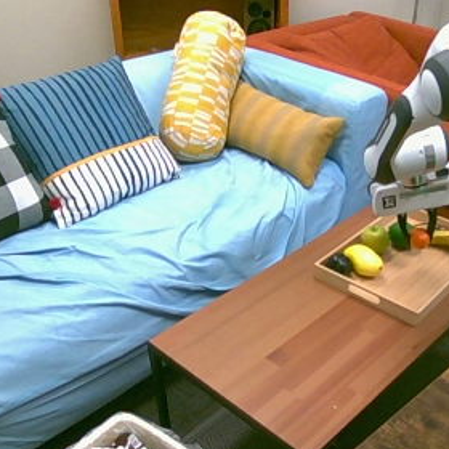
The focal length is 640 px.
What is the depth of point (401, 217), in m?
1.486
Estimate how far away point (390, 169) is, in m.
1.261
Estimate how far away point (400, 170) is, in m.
1.274
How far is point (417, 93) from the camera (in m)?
1.112
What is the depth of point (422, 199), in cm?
145.5
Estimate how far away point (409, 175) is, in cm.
129.2
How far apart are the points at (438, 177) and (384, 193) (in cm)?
12.4
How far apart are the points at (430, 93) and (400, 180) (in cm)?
24.3
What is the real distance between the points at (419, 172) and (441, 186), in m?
0.171
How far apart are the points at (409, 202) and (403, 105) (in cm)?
36.4
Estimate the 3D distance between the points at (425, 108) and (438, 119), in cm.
3.1
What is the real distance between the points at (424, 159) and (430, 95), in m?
0.209
